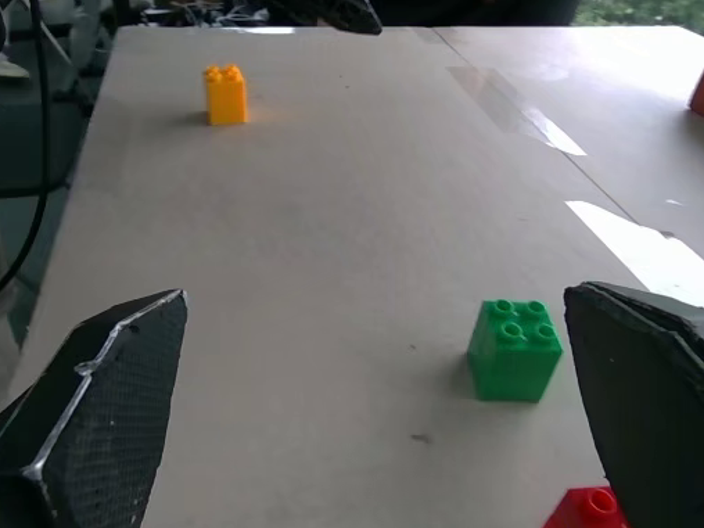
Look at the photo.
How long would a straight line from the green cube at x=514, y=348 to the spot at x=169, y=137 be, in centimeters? 32.6 cm
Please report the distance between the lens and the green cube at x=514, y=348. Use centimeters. 23.8 cm
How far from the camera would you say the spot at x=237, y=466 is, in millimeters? 225 mm
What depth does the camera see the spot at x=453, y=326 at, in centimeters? 29.5 cm
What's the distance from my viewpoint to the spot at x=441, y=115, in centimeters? 50.4 cm
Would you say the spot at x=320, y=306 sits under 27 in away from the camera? Yep
